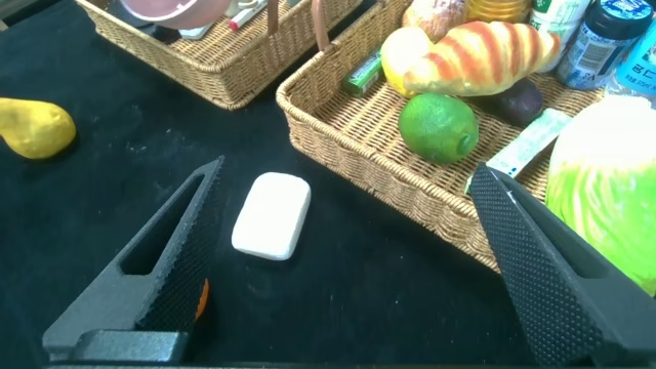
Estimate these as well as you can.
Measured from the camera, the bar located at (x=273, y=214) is 323 mm away.
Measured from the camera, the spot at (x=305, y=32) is 463 mm away.
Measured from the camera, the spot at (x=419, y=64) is 323 mm away.
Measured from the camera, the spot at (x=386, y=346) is 268 mm away.
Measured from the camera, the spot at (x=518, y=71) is 309 mm away.
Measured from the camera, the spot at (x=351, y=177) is 350 mm away.
